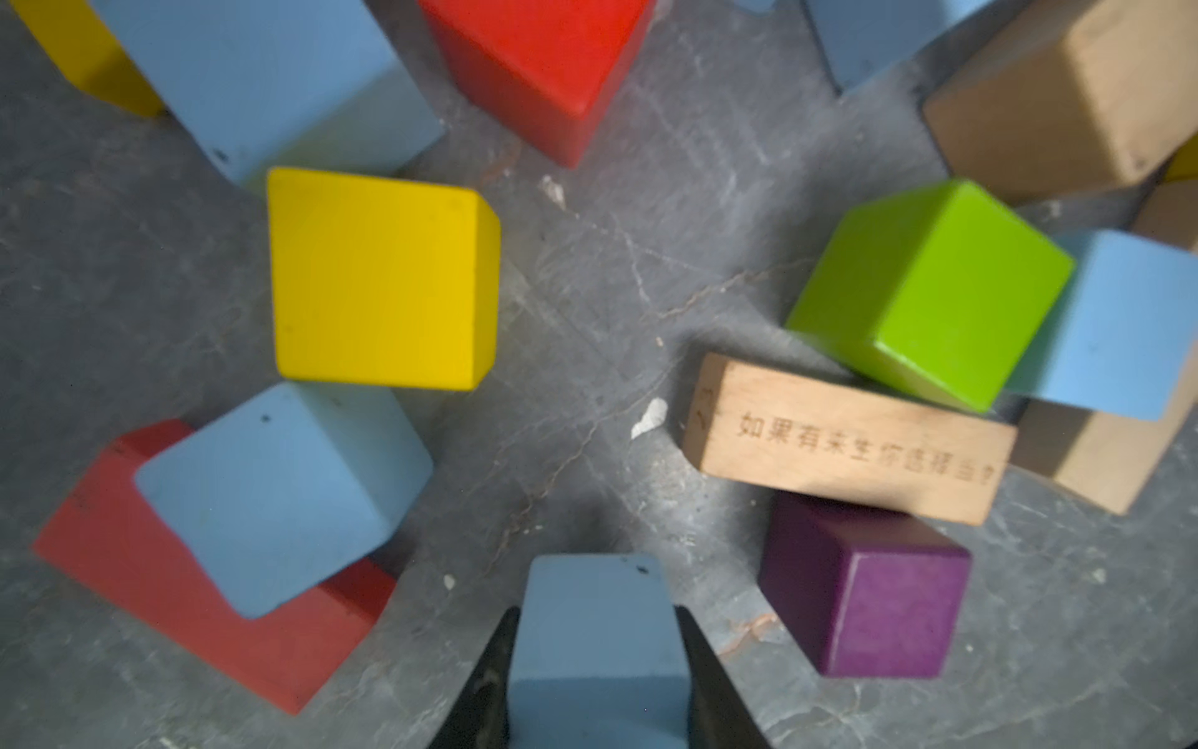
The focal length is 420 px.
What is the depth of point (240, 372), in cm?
9.3
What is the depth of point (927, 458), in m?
0.10
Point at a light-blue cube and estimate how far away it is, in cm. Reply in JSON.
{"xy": [293, 485], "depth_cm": 6.9}
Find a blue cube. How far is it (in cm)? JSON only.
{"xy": [284, 84], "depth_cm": 5.9}
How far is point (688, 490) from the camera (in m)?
0.11
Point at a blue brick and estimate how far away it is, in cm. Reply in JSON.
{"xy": [871, 35], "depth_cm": 8.0}
